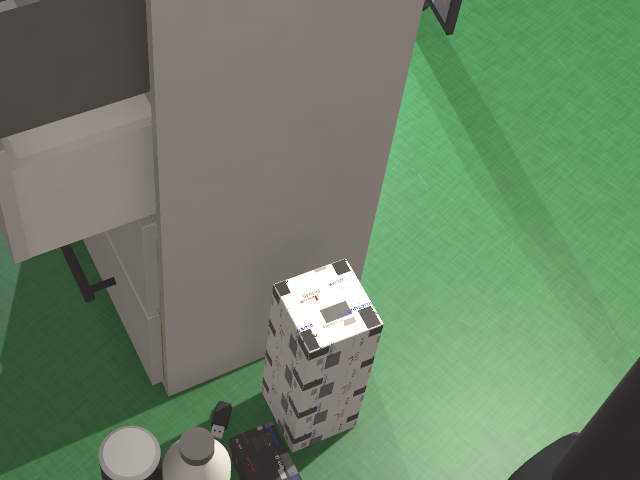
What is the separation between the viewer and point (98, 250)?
116.5 cm

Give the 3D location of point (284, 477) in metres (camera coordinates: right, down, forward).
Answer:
(-0.034, 0.226, 1.080)

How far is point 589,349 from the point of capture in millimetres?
1232

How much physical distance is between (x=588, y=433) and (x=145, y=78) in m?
0.45

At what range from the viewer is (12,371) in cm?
115.6

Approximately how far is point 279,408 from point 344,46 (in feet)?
1.40

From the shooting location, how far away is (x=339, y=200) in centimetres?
100.6

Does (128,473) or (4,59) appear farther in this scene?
(128,473)

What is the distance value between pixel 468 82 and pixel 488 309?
33.2 centimetres

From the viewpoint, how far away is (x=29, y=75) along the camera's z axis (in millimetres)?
723

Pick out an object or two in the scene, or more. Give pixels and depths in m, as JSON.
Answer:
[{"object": "plug", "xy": [221, 419], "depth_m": 1.137}]

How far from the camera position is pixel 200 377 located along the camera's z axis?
115.7cm

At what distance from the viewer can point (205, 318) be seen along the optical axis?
106.1 cm

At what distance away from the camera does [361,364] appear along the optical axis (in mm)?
1031

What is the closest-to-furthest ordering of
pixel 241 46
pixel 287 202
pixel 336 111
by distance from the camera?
pixel 241 46, pixel 336 111, pixel 287 202

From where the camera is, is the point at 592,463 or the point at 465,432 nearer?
the point at 592,463

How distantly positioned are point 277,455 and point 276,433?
0.075 ft

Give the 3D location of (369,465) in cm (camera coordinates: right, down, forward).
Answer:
(4.9, 22.5, 113.4)
